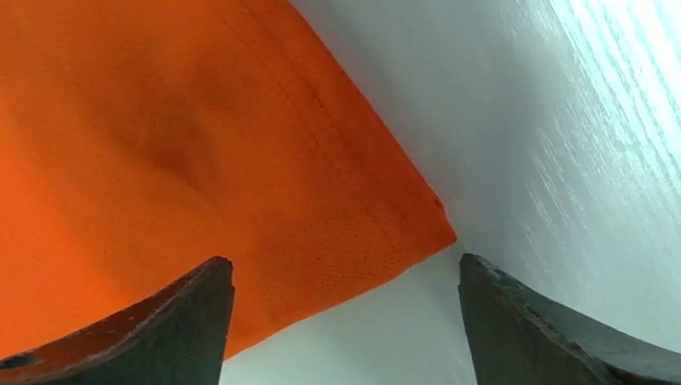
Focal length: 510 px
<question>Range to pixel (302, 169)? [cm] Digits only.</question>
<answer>14.9</answer>
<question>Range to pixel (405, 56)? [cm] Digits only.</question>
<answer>13.1</answer>
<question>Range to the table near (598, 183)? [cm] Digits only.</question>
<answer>13.2</answer>
